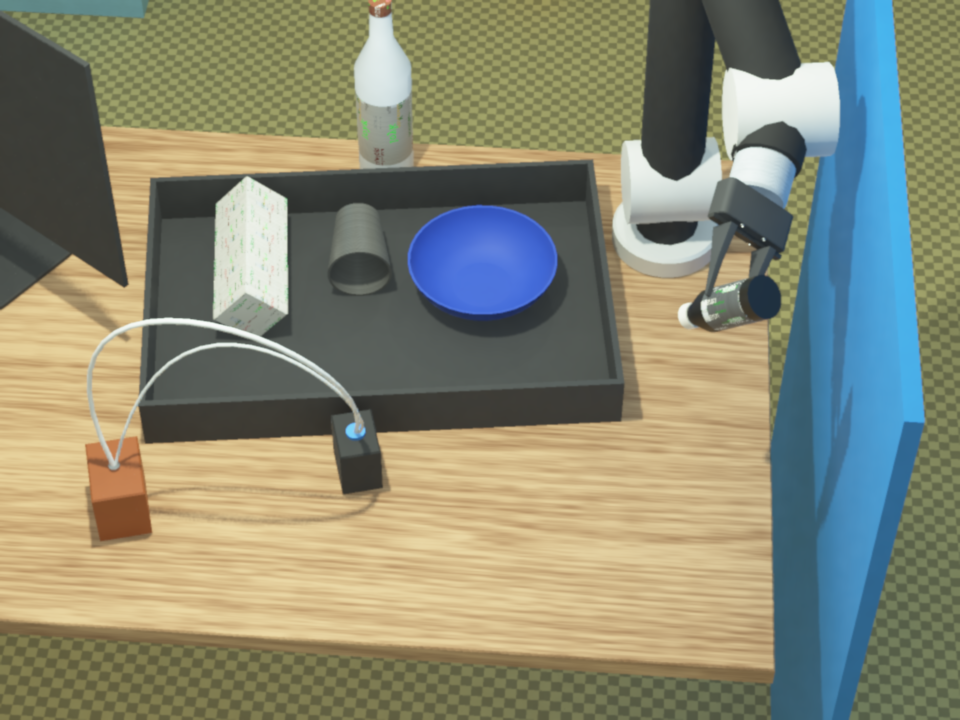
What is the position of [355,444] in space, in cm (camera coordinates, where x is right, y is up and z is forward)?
(-15.1, -10.2, 259.7)

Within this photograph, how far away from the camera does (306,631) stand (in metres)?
2.51

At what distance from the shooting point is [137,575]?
8.400 ft

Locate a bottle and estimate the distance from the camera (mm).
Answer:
(383,95), 2863 mm

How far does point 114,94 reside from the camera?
4155 mm

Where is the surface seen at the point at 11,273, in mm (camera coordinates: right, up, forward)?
(-626, 116, 2867)

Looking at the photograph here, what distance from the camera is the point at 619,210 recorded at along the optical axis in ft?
9.56

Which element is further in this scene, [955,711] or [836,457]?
[955,711]

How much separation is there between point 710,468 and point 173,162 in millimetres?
900

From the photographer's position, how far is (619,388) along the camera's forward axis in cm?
266.7

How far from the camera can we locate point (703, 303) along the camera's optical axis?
2.43m

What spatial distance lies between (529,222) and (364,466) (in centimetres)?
46.1

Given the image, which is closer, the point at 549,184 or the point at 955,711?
the point at 549,184

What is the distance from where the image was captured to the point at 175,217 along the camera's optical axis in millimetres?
2943

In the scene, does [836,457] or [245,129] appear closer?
[836,457]

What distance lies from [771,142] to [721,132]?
163.5cm

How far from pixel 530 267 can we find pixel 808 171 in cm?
129.8

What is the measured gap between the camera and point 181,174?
9.861 ft
